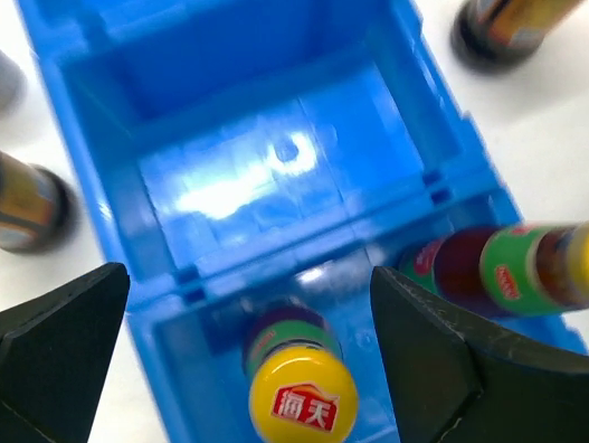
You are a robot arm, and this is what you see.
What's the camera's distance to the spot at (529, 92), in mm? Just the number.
364
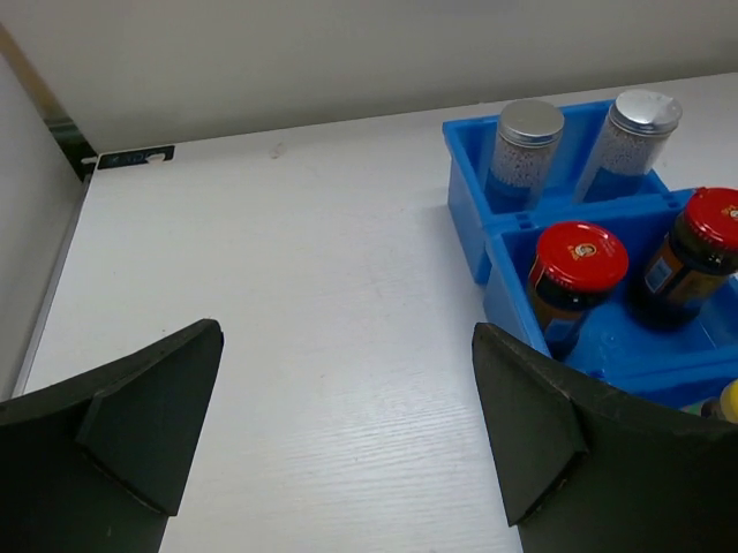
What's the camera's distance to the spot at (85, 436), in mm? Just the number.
80
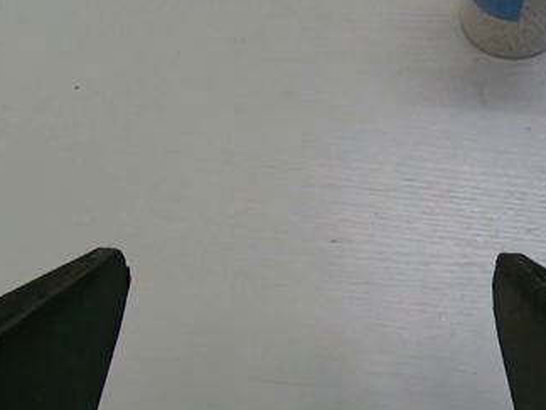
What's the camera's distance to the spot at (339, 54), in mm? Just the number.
371
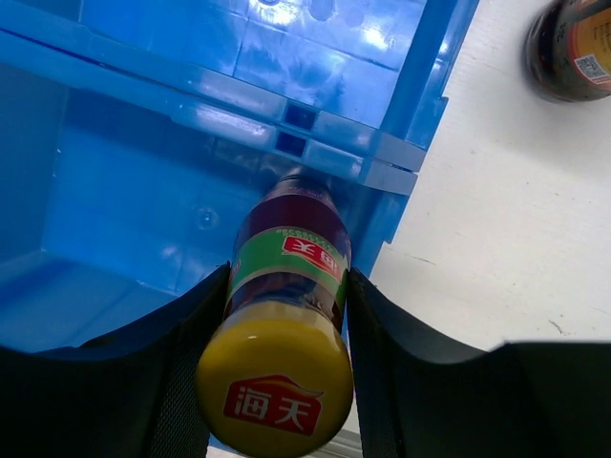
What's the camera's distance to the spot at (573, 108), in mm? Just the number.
241
